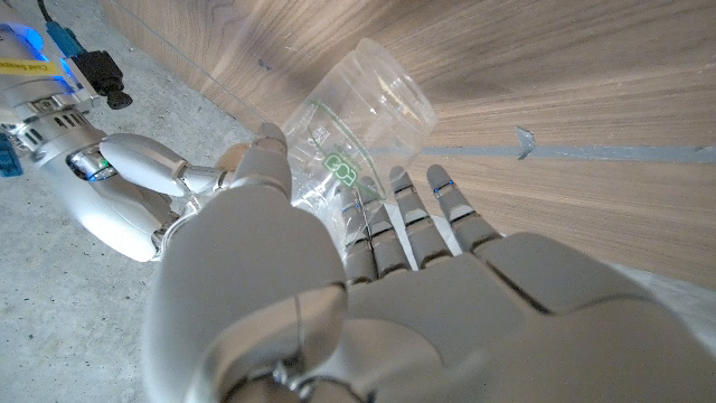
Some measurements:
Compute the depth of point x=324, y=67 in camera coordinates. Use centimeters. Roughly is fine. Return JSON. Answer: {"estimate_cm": 32}
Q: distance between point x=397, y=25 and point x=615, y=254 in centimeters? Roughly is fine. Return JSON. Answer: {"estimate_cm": 41}
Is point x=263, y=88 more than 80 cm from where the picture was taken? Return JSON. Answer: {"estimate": false}
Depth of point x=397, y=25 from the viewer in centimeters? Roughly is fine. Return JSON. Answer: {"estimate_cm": 21}
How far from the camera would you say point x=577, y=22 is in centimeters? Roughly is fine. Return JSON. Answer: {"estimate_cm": 15}
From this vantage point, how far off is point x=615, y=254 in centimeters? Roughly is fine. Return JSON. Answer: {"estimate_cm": 35}
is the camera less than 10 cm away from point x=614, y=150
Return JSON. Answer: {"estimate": false}
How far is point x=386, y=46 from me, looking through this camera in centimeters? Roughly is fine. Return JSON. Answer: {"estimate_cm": 24}
